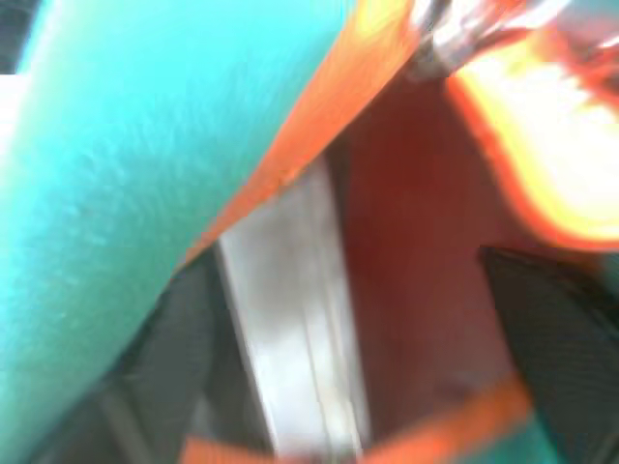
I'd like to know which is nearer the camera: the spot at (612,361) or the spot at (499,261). I'd say the spot at (612,361).
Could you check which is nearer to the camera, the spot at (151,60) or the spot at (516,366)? The spot at (151,60) is closer to the camera.
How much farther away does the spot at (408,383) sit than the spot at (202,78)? 6.0 centimetres farther.
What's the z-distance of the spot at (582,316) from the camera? It's 6.0 centimetres away.
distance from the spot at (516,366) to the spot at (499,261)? ~2.1 centimetres
